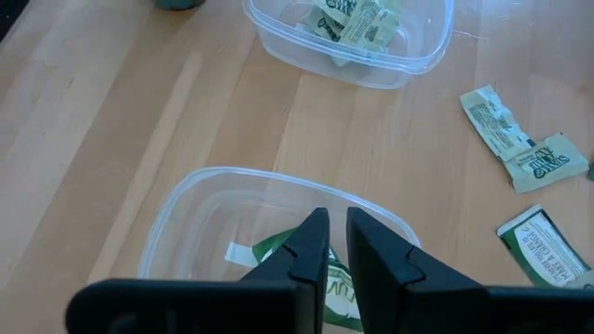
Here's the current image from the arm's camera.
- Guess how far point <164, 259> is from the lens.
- approx. 0.194 m
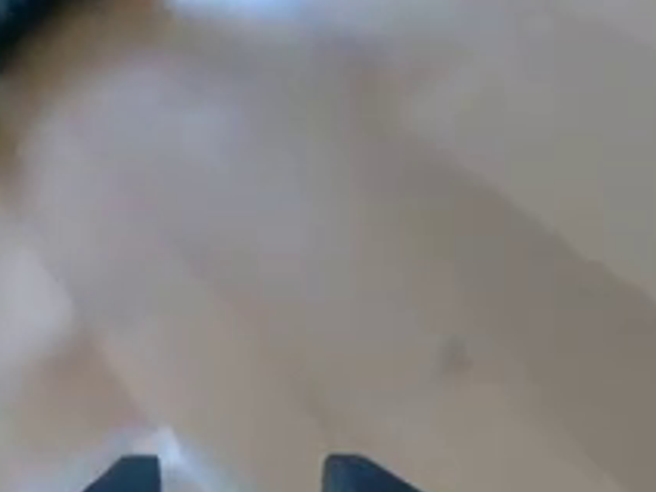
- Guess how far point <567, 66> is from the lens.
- approx. 0.380 m
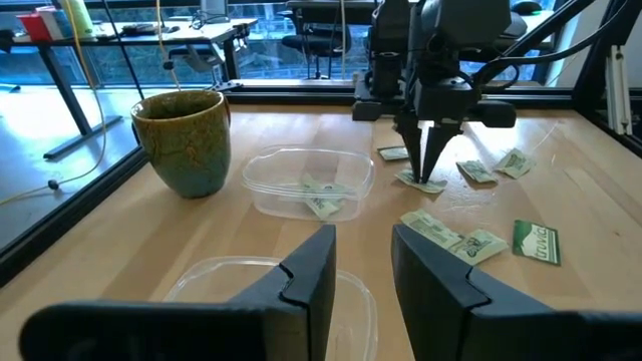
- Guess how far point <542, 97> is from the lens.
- approx. 0.605 m
